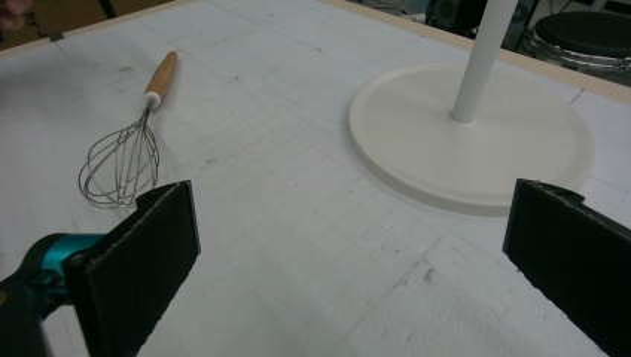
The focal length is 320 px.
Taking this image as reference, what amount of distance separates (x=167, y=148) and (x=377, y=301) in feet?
0.747

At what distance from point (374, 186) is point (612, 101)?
0.267 metres

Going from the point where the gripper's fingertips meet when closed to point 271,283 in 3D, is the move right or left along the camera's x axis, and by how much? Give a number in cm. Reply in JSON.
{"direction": "left", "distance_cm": 3.6}

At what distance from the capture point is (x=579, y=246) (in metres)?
0.068

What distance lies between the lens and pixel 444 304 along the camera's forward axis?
18.7 cm

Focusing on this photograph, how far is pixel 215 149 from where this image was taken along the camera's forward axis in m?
0.294

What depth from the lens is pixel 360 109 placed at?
1.003 feet

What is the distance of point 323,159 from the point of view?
278 mm

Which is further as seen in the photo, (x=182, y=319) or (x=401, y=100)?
(x=401, y=100)

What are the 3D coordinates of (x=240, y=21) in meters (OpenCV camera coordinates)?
(-0.117, -0.246, 0.507)

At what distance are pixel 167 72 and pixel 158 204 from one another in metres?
0.353

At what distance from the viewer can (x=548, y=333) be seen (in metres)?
0.174

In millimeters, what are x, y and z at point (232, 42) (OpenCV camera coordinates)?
(-116, -192, 455)

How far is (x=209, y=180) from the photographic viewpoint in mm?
266

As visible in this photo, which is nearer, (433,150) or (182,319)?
(182,319)

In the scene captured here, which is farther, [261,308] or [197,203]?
[197,203]

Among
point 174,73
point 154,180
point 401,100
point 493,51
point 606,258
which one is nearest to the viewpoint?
point 606,258

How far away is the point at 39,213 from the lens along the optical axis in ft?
0.820

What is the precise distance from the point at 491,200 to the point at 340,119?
0.505 feet

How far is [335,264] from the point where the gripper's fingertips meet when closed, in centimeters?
10.8

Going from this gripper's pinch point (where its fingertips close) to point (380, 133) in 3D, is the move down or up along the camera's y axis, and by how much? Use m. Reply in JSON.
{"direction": "up", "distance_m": 0.045}

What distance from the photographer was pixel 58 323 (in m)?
0.190

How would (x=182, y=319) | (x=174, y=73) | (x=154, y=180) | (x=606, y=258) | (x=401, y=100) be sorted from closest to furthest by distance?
1. (x=606, y=258)
2. (x=182, y=319)
3. (x=154, y=180)
4. (x=401, y=100)
5. (x=174, y=73)

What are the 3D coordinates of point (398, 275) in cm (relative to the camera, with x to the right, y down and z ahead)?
(5.2, 6.1, 20.1)

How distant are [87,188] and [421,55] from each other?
385 millimetres

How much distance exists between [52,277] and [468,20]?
1839 mm

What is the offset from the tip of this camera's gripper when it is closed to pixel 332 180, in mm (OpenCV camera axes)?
(5, -4, 148)
